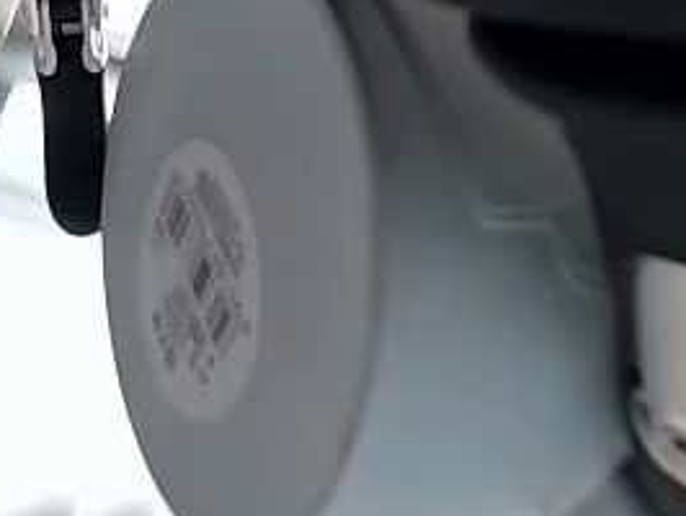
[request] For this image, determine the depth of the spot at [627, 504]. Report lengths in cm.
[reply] The spot at [627, 504] is at a depth of 9.8 centimetres.
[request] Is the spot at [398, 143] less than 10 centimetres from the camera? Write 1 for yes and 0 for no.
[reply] 1
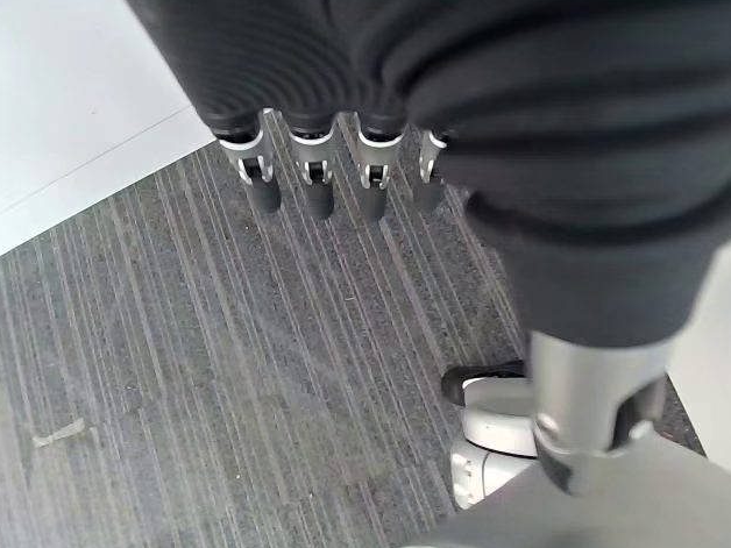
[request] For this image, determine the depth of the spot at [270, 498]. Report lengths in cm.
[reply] The spot at [270, 498] is at a depth of 57.6 centimetres.
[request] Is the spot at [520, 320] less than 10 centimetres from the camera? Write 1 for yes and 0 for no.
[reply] 1
